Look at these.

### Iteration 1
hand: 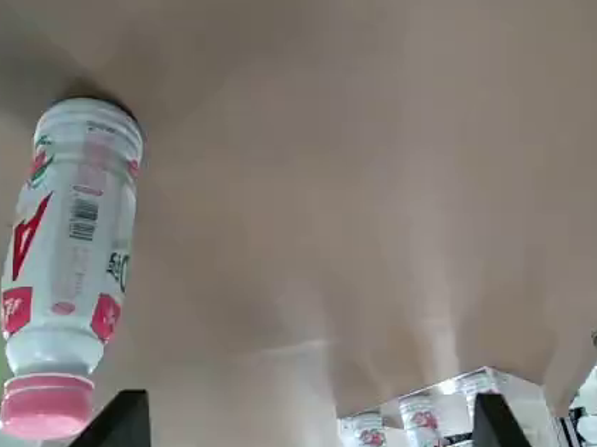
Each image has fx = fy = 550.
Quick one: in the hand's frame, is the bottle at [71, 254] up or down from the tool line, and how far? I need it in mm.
up 15 millimetres


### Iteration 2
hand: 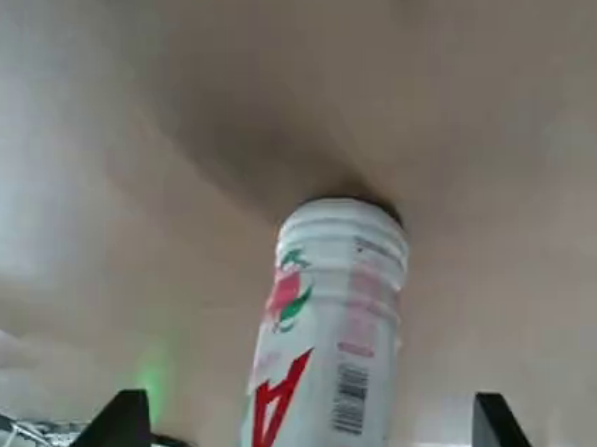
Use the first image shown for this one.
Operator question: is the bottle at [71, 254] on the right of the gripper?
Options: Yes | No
No

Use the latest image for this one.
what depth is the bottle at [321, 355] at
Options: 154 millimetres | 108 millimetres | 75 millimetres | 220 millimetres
220 millimetres

